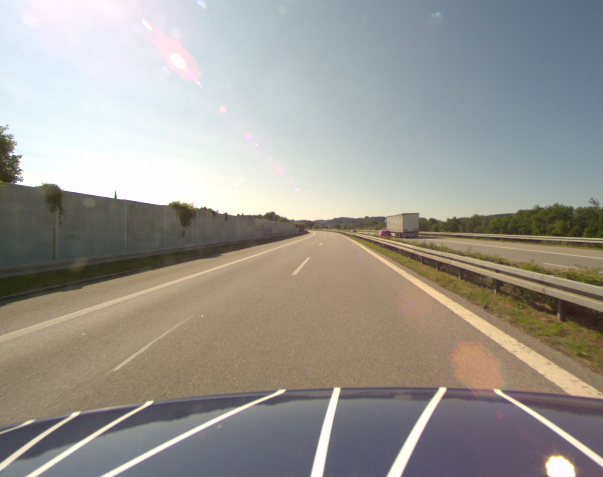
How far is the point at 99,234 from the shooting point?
1551cm

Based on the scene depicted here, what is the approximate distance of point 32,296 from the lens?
9373 millimetres

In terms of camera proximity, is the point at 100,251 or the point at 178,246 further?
the point at 178,246

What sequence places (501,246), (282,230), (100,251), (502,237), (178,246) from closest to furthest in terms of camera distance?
(100,251)
(178,246)
(501,246)
(502,237)
(282,230)

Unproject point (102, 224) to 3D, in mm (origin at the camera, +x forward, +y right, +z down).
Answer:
(15628, -8993, -655)

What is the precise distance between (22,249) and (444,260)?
14000mm

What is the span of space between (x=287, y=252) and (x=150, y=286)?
1248 cm

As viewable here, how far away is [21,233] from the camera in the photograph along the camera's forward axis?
11932mm

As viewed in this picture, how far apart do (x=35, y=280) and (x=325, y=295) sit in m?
9.07

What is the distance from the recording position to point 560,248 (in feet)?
68.5

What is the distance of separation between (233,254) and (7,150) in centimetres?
1221

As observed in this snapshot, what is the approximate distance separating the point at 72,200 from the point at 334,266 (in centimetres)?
1109

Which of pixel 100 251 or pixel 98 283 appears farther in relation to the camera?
pixel 100 251

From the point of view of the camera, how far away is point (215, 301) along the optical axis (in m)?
7.98

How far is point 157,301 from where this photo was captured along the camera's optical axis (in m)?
8.34

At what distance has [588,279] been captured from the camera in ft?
31.4

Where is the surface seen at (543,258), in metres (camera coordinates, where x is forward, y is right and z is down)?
(15.83, 13.47, 1.09)

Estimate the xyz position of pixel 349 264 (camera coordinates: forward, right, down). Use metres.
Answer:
(14.19, 2.31, 1.17)

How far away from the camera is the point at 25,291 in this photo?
31.7 feet

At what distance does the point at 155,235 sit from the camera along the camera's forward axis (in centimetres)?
2005

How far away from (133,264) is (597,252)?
25.9 meters

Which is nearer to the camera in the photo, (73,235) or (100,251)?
(73,235)

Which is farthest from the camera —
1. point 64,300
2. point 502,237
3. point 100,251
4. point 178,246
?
point 502,237
